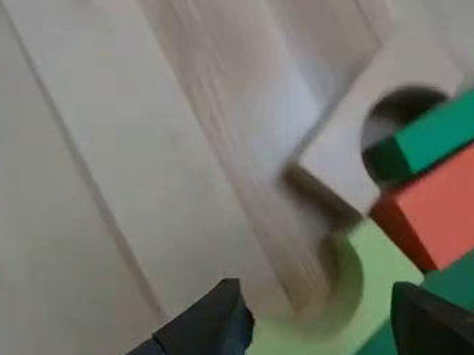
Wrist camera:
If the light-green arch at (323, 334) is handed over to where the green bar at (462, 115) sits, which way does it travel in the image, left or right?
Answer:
right
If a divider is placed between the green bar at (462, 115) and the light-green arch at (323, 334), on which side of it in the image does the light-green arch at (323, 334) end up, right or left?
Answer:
left
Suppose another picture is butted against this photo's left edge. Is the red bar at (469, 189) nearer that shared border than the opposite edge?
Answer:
no
